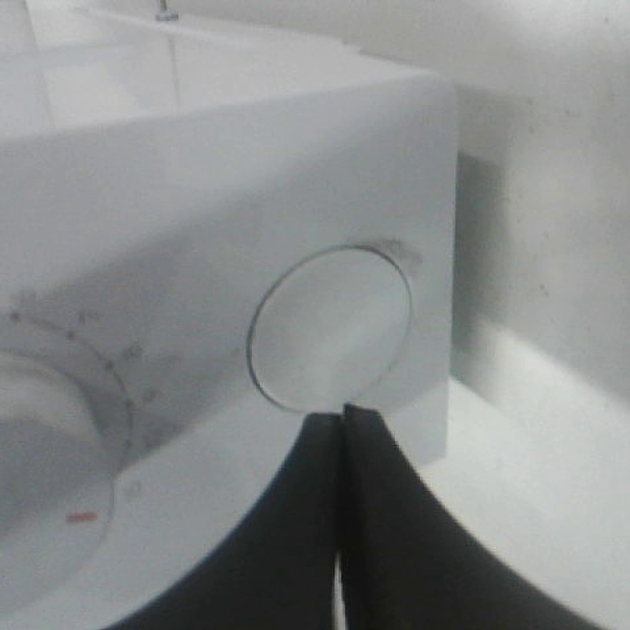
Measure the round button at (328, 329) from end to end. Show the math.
Actual size ≈ 3.7 cm
Edge pixels: (256, 384), (402, 274)
Size in the image = √((402 - 256)² + (384 - 274)²) = 183 px
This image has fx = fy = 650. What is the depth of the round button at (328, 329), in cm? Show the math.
Distance from the camera = focal length · actual size / size in the image = 650 · 3.7 / 183 = 13.1 cm
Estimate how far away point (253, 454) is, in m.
0.134
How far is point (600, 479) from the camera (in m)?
0.141
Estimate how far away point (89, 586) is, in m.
0.125
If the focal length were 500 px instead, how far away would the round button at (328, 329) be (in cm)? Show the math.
Distance from the camera = focal length · actual size / size in the image = 500 · 3.7 / 183 = 10.1 cm
